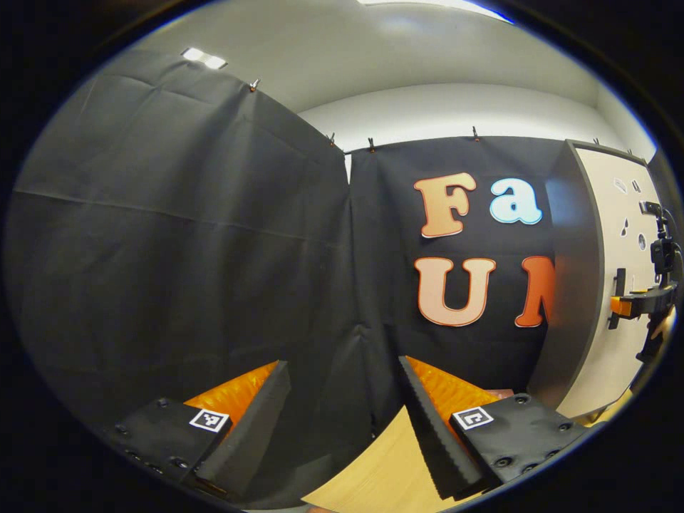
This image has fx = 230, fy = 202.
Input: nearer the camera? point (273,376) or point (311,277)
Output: Pretty sure it's point (273,376).
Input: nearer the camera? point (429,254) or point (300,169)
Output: Pretty sure it's point (300,169).
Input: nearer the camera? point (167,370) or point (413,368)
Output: Pretty sure it's point (413,368).
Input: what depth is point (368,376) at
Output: 953 millimetres or so.
